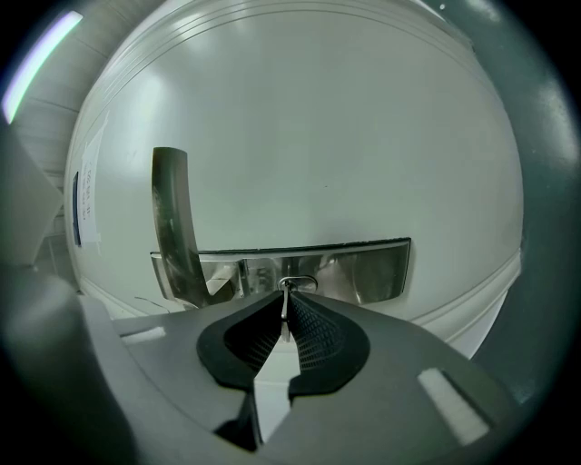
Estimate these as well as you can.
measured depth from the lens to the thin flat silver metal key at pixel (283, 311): 10 cm
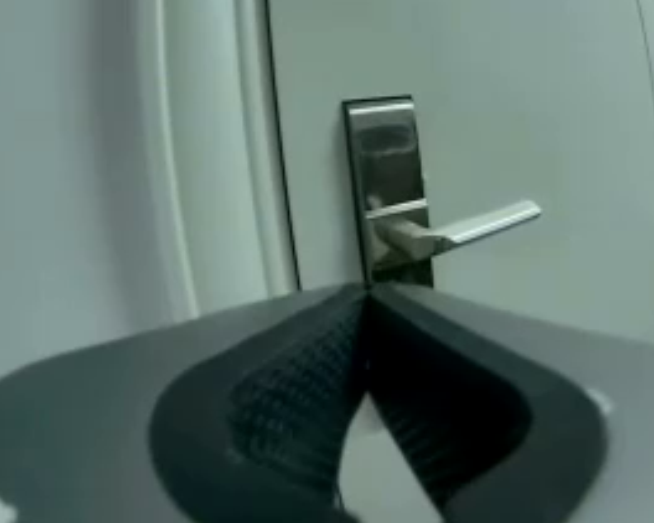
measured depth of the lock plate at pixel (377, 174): 31 cm
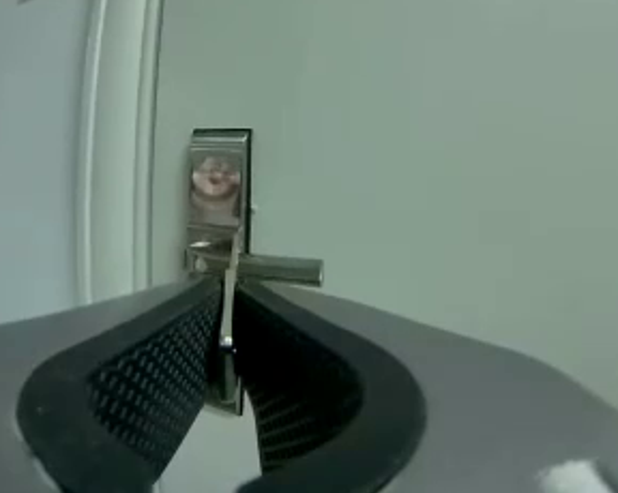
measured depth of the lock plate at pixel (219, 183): 31 cm
